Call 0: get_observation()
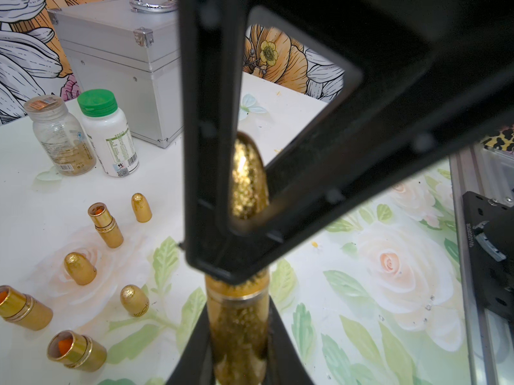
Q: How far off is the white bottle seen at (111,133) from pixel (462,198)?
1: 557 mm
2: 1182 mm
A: 1: 557 mm
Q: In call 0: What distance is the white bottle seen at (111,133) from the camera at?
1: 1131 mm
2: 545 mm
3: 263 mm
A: 3: 263 mm
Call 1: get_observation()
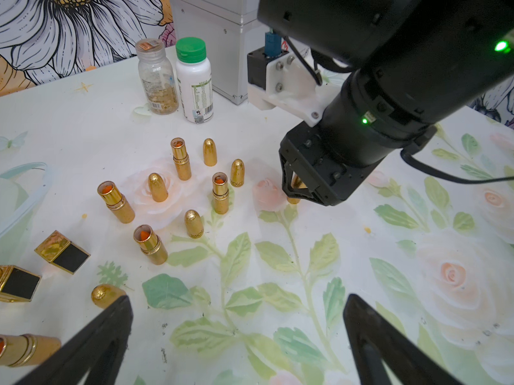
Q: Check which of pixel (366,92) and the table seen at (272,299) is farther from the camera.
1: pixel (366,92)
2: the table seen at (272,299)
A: 2: the table seen at (272,299)
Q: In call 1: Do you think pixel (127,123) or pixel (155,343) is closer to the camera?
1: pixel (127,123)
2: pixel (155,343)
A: 2: pixel (155,343)
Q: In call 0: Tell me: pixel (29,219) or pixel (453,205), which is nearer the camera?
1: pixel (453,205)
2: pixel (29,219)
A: 2: pixel (29,219)
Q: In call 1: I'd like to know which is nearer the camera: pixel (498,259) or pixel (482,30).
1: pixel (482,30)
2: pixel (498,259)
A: 1: pixel (482,30)
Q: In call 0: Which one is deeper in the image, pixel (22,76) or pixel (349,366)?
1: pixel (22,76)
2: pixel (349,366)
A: 1: pixel (22,76)
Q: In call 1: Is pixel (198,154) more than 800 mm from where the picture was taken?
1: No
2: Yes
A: 1: No
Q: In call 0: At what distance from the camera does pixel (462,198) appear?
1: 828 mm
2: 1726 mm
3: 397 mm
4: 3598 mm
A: 3: 397 mm
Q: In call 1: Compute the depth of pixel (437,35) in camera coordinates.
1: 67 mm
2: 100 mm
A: 2: 100 mm
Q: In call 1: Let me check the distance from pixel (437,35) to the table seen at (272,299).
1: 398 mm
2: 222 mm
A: 2: 222 mm
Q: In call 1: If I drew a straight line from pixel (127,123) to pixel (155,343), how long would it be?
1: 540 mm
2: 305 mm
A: 2: 305 mm
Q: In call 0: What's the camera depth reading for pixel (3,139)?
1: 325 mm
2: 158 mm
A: 1: 325 mm
